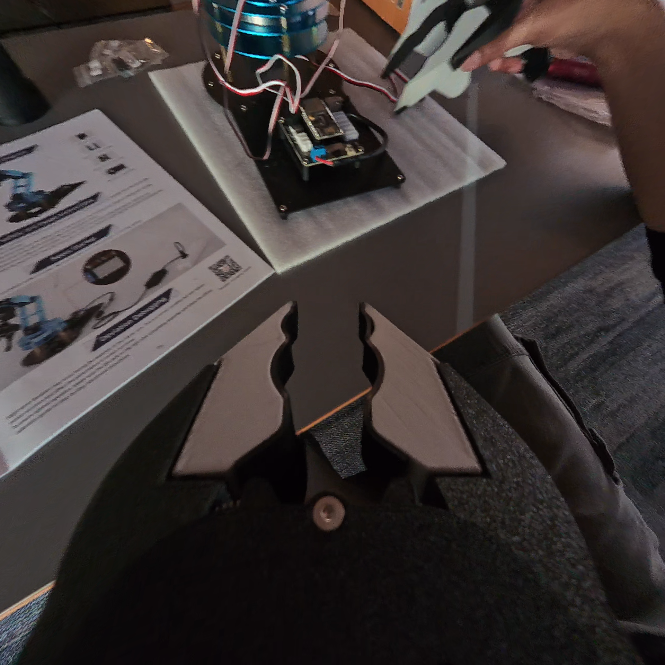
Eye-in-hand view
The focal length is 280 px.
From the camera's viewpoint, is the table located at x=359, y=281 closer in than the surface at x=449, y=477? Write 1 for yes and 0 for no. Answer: 0
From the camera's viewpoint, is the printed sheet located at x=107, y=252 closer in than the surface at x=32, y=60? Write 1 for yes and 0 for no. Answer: 1
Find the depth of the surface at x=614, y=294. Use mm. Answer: approximately 1122 millimeters
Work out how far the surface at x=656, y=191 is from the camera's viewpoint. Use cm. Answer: approximately 25.7 centimeters
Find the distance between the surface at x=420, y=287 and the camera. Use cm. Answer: approximately 24.1 centimeters
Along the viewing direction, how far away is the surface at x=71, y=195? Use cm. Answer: approximately 25.3 centimeters
